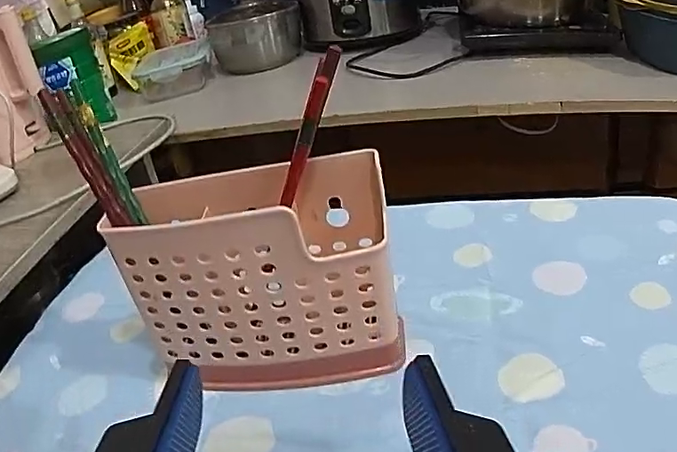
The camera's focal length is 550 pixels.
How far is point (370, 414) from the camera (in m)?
0.354
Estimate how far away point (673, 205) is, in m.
0.464
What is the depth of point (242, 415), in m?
0.375
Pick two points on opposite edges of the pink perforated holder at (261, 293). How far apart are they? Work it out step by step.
True size ≈ 15.8 cm
Edge pixels: (235, 171), (269, 388)
Size in pixels = sqrt((269 - 235)^2 + (388 - 171)^2) = 220 px
